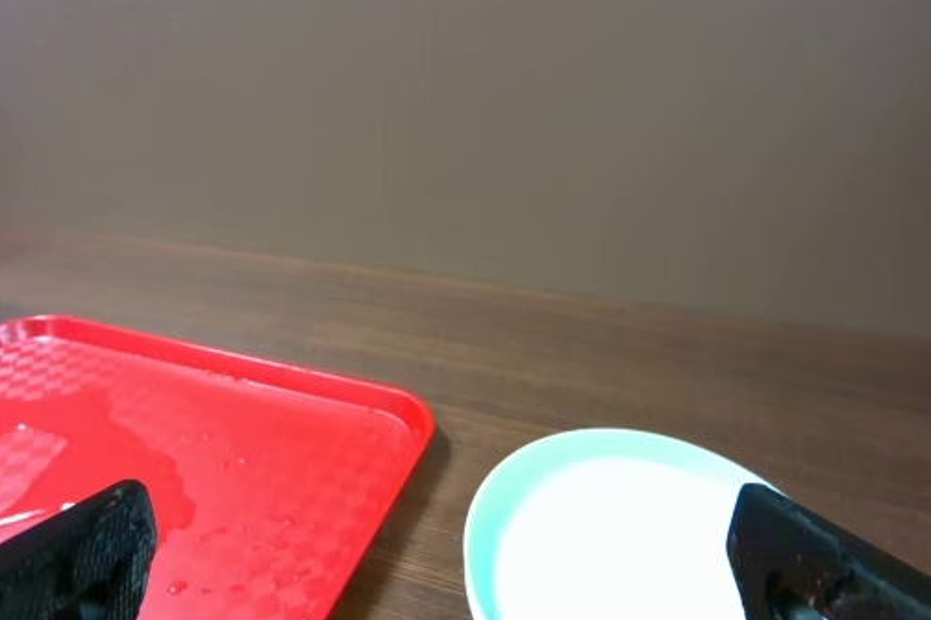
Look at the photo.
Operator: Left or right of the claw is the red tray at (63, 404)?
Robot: Left.
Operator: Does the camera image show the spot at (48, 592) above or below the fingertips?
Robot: Below.
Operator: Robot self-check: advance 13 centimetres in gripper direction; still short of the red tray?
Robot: Yes.
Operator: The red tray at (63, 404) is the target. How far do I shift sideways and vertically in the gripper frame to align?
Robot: 27.7 centimetres to the left; 18.4 centimetres down.
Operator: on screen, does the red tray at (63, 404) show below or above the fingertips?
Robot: Above.
